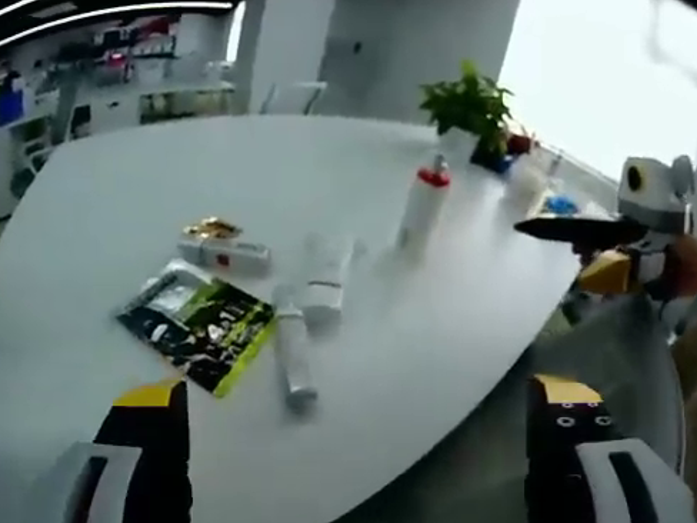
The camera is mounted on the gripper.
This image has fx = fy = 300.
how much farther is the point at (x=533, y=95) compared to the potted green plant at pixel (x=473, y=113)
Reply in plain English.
Relative to the camera, the point at (x=533, y=95) is deeper than the potted green plant at pixel (x=473, y=113) by 33.1 inches.
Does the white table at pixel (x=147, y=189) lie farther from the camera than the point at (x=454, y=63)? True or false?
False.
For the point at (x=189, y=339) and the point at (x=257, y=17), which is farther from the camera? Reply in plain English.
Between the point at (x=189, y=339) and the point at (x=257, y=17), the more distant from the lens is the point at (x=257, y=17).
